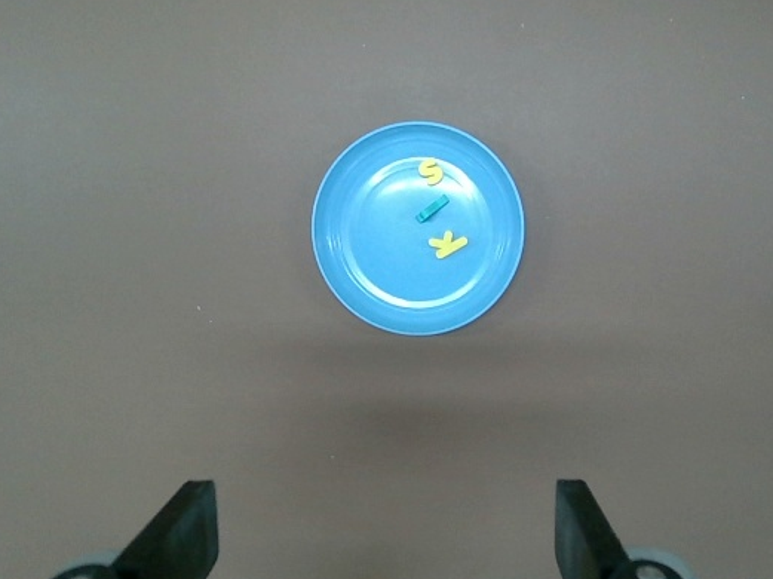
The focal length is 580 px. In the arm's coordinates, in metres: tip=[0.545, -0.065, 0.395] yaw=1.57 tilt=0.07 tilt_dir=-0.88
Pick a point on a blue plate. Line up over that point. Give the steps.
Blue plate: at (376, 275)
Going straight down, the gripper lands at: (437, 284)
Error right in the picture ≈ -0.059 m
Error up in the picture ≈ 0.010 m
Picture right, in the arm's axes = (cos(yaw), sin(yaw)) = (cos(1.57), sin(1.57)) = (0.001, 1.000)
Picture up, in the arm's axes = (-sin(yaw), cos(yaw)) = (-1.000, 0.001)
Move = error right · picture right + error up · picture up = -0.059 · (0.001, 1.000) + 0.010 · (-1.000, 0.001) = (-0.010, -0.059) m
Goal = tip + move = (0.545, -0.065) + (-0.010, -0.059) = (0.535, -0.124) m
Length of the move = √((-0.010)² + (-0.059)²) = 0.060 m
Already lined up (within 0.02 m)? 0.060 ≥ 0.02, so no
